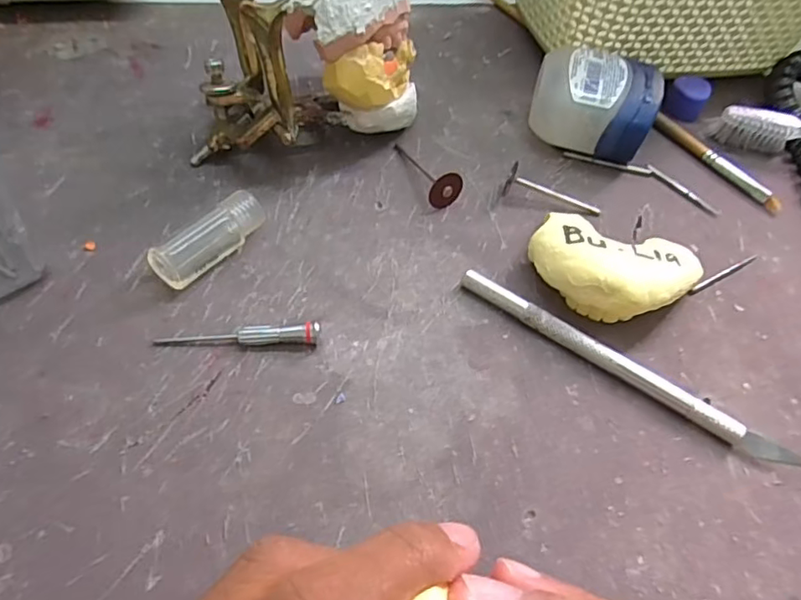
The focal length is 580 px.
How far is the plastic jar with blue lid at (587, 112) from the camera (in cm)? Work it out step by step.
Endpoints: (534, 85), (655, 118)
Real size ≈ 6.2 cm
Size in the image = √((655 − 534)² + (118 − 85)²) = 125 px
Distance = focal length × real size / size in the image = 580 × 6.2 / 125 = 28.8 cm
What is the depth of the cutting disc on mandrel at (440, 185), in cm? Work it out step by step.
Endpoints: (393, 147), (463, 182)
Real size ≈ 3.7 cm
Size in the image = √((463 − 393)² + (182 − 147)²) = 78 px
Distance = focal length × real size / size in the image = 580 × 3.7 / 78 = 27.5 cm
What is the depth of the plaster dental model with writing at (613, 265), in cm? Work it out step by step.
Endpoints: (530, 239), (695, 285)
Real size ≈ 6.9 cm
Size in the image = √((695 − 530)² + (285 − 239)²) = 171 px
Distance = focal length × real size / size in the image = 580 × 6.9 / 171 = 23.4 cm
